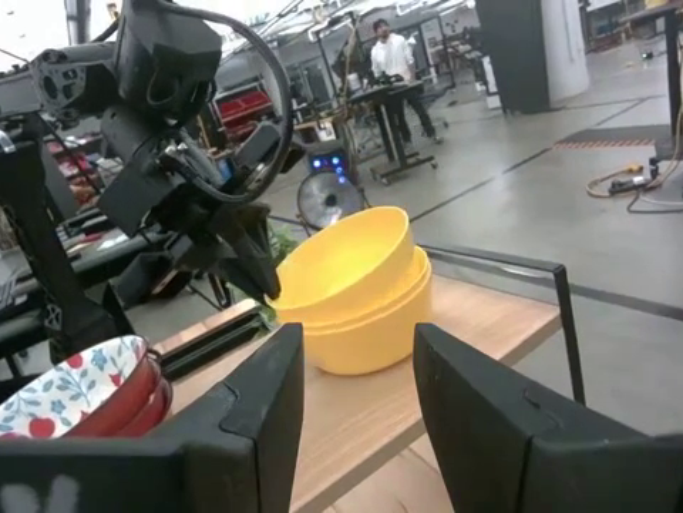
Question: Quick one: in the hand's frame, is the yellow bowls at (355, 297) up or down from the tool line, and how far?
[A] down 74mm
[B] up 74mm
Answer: [A] down 74mm

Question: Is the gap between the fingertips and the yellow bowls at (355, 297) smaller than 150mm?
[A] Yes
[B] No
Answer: [B] No

